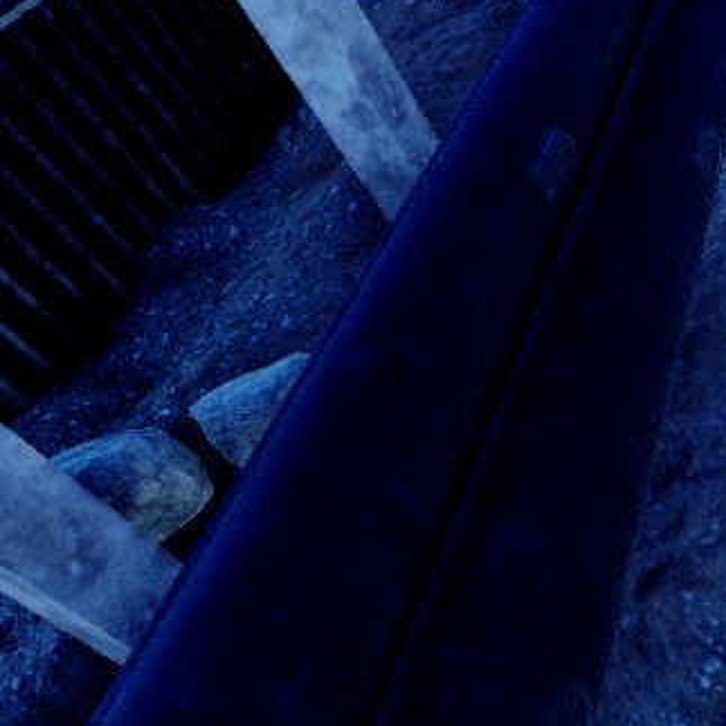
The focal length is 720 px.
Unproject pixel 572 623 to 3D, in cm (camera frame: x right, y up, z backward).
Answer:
(67, -84, -215)

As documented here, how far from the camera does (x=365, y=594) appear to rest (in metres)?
1.96

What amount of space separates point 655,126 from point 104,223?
297 inches

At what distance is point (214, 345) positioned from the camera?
780 centimetres

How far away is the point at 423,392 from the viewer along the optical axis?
239cm

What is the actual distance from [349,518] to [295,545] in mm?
179

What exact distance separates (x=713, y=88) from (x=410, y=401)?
310 cm

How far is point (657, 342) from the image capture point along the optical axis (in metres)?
3.00

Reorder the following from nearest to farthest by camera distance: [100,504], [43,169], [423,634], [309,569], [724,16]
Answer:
[309,569]
[423,634]
[100,504]
[724,16]
[43,169]

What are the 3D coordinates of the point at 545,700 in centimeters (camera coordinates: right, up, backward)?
(54, -101, -199)

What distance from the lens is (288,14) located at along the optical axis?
6.67m

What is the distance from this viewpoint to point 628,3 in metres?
4.33

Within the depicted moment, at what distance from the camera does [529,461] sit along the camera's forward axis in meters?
2.57

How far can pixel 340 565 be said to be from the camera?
197cm

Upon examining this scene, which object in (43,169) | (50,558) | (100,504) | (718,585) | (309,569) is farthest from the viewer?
(43,169)

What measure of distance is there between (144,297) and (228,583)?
8198mm

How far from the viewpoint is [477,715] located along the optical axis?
1.94m

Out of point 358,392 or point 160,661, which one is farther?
point 358,392

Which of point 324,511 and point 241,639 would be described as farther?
point 324,511

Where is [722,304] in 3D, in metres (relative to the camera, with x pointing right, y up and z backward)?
(2.55, 0.37, -5.11)

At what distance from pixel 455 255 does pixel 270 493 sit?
47.3 inches

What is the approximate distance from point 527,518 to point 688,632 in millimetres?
1853
